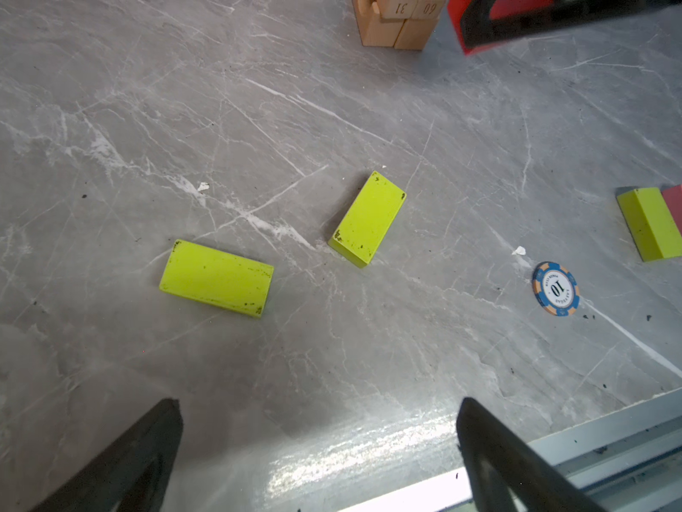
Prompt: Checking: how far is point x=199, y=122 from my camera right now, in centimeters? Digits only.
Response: 19.9

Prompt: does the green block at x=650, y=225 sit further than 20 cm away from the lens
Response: Yep

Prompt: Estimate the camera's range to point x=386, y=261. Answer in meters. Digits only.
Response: 0.212

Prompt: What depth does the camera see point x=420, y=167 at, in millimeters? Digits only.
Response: 240

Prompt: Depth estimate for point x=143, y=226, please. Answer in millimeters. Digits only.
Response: 174

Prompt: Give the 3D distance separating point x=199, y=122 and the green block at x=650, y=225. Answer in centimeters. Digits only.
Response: 38.1

